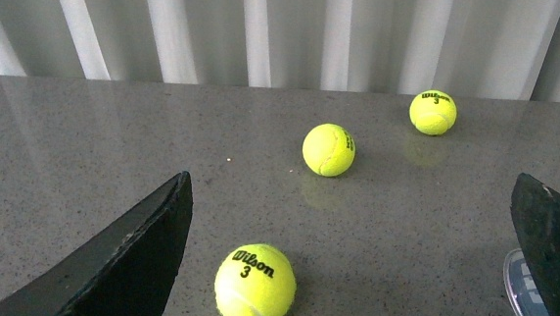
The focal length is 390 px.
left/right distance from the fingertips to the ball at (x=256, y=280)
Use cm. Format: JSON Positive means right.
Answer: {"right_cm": -5.4}
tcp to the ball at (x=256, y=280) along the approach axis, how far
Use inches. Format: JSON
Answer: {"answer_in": 4.9}
